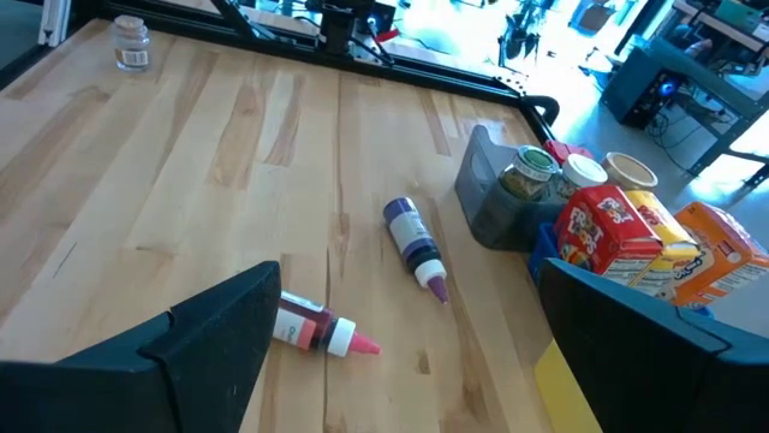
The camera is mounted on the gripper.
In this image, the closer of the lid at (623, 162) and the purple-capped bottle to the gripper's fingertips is the purple-capped bottle.
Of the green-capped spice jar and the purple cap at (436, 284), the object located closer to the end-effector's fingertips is the purple cap.
